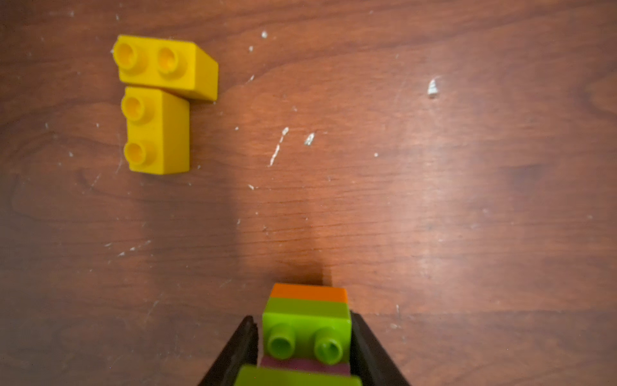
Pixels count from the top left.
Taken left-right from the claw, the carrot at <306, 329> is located 0.1 cm right.
